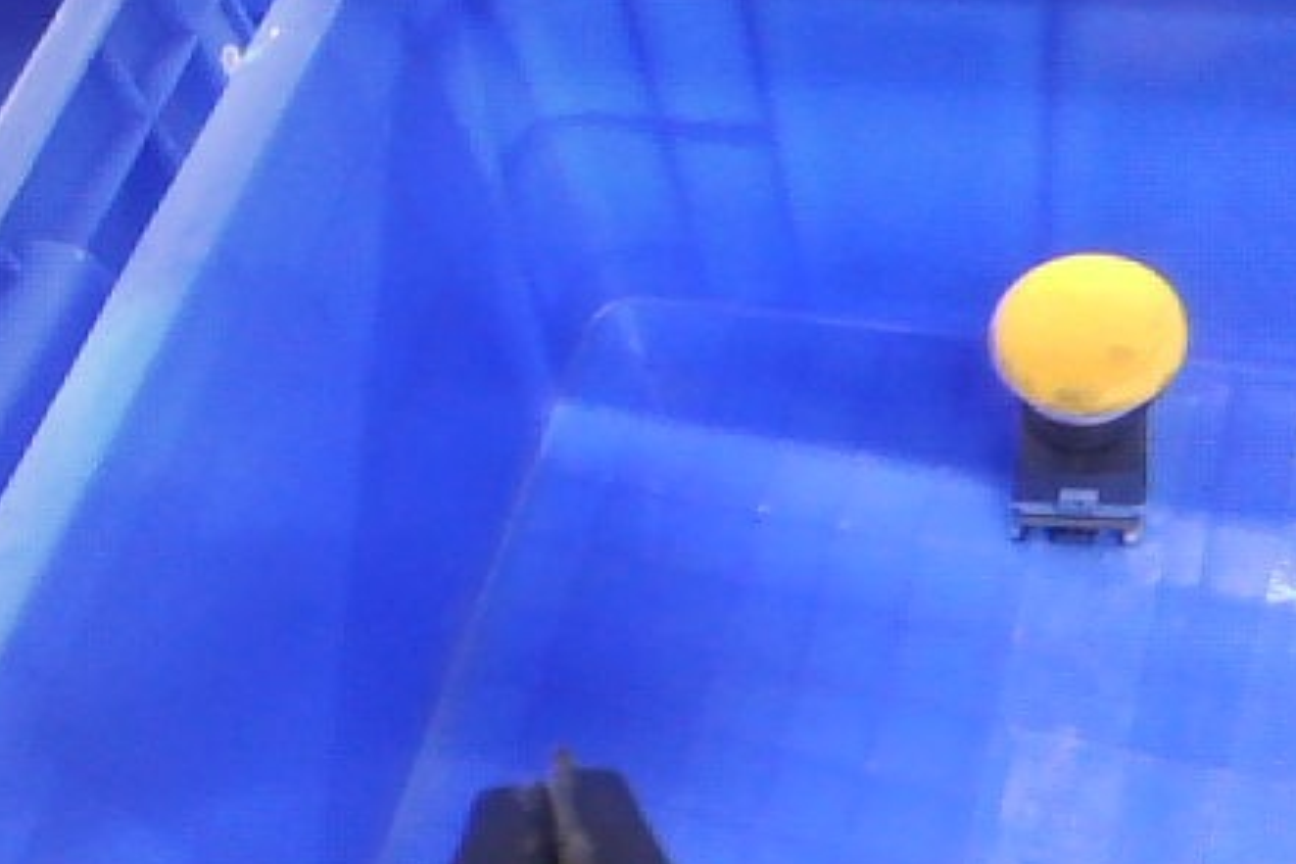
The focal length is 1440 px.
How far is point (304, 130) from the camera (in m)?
0.276
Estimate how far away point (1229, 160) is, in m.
0.293
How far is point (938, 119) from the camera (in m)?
0.309
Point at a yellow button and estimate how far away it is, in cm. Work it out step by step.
Position in the image: (1094, 324)
Endpoints: (1088, 254), (1088, 421)
Size in pixels = 421 - 254 = 167 px
True size ≈ 3.5 cm
Distance from the camera = focal length × true size / size in pixels = 1440 × 3.5 / 167 = 30.2 cm
